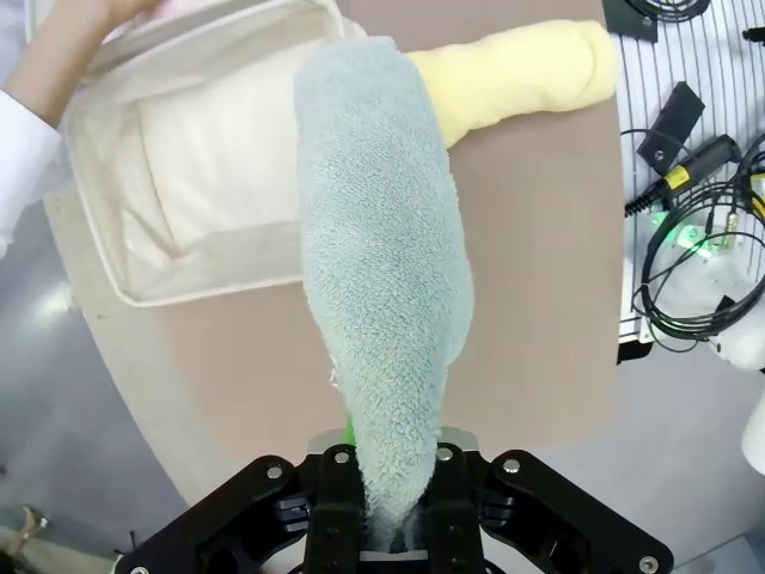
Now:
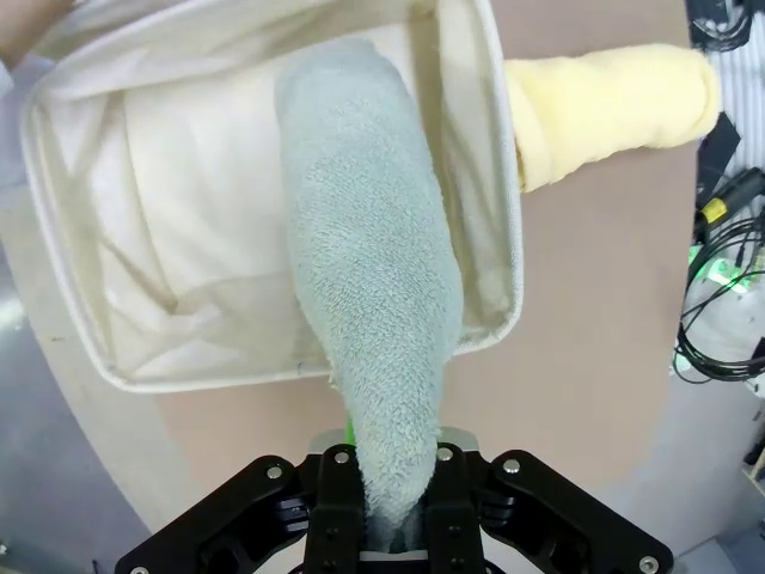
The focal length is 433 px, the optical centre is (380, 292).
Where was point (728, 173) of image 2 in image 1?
[693, 141]
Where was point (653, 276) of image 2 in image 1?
[583, 231]
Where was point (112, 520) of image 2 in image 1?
[150, 490]
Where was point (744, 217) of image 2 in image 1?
[715, 181]
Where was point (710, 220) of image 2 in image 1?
[673, 186]
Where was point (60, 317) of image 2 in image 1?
[105, 296]
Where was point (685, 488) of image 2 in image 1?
[711, 480]
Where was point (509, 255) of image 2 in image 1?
hidden
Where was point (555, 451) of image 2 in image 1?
[507, 396]
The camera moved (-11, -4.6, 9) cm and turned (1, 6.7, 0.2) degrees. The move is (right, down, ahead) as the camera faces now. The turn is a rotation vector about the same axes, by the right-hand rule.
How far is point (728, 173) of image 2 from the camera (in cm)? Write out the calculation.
In image 1: (693, 141)
Lens distortion: too large to triangulate
Estimated depth ≈ 50.3 cm
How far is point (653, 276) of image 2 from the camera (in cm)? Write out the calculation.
In image 1: (583, 231)
Lens distortion: too large to triangulate
Estimated depth ≈ 39.8 cm
